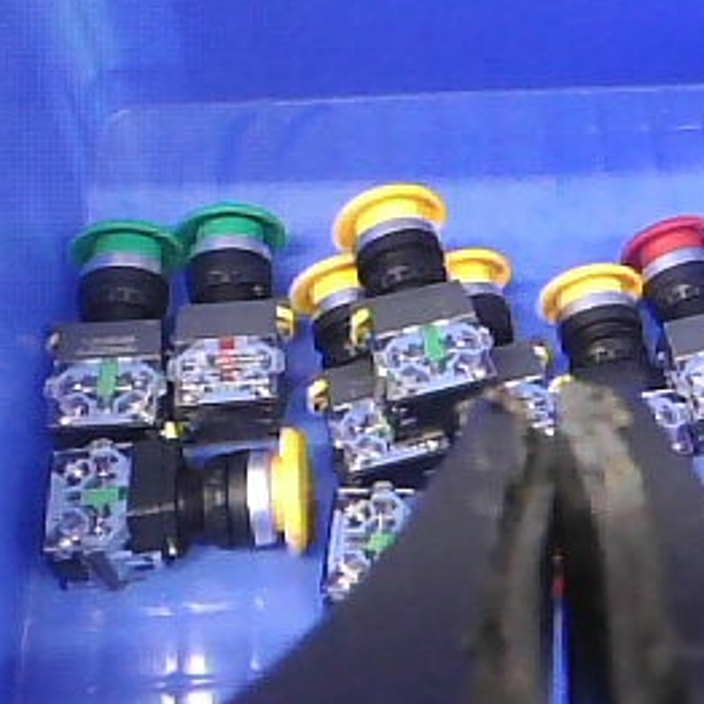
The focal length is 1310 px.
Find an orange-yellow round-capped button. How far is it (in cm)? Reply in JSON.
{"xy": [382, 202], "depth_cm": 43.6}
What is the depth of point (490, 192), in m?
0.512
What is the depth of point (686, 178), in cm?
52.1
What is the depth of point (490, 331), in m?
0.446
